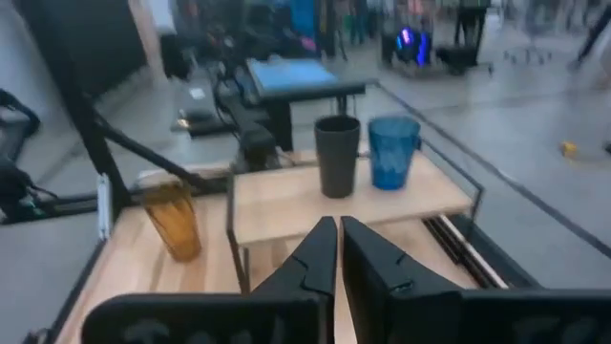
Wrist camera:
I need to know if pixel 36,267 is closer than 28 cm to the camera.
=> nope
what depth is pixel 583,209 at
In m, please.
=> 2.017 m
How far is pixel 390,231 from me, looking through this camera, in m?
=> 0.679 m
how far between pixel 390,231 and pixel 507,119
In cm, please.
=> 331.1 cm
